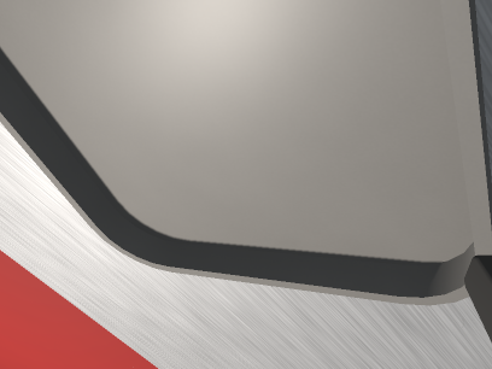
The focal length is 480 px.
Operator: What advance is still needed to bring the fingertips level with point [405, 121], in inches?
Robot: About 1.3 inches.
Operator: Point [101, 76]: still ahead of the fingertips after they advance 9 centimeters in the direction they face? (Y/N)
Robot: N.
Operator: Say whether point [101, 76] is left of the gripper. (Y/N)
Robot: Y.
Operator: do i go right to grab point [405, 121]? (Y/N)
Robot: Y.
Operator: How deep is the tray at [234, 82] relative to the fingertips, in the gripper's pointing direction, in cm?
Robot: Approx. 5.0 centimeters.
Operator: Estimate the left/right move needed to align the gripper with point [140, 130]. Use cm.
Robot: Maybe 2.9 centimeters to the left.
